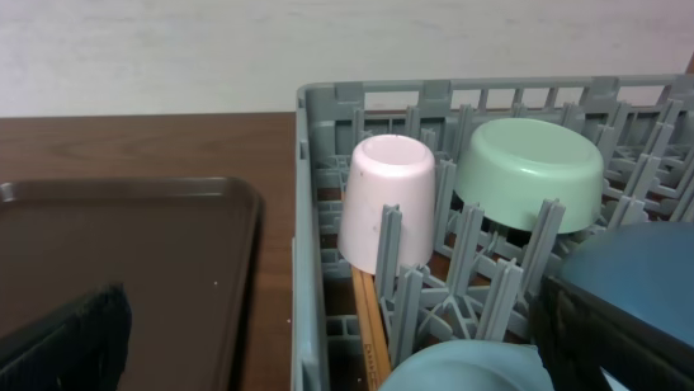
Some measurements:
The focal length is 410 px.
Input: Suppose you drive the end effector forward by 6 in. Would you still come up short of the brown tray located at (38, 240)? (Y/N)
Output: Y
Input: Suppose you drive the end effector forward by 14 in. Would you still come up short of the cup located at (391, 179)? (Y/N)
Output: N
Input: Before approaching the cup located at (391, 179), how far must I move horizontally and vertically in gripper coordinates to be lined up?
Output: Aligning the claw with the cup located at (391, 179) in gripper coordinates takes 4.2 cm right and 4.7 cm down.
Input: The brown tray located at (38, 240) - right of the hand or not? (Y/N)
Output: N
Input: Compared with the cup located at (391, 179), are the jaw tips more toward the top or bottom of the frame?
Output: The jaw tips are nearer the bottom of the frame than the cup located at (391, 179).
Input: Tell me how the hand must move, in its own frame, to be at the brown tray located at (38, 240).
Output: It's 25.7 cm left, 14.3 cm down and 23.1 cm forward.
